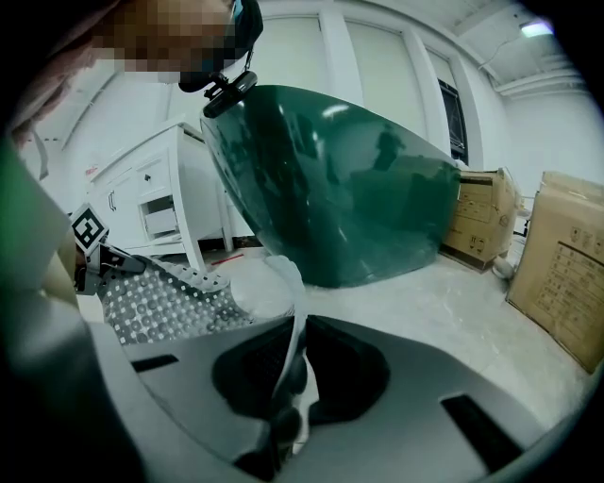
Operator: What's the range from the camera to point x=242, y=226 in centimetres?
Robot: 102.0 cm
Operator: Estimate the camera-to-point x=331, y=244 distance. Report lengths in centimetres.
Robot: 42.6 cm
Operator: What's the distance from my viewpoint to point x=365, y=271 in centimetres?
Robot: 49.5 cm
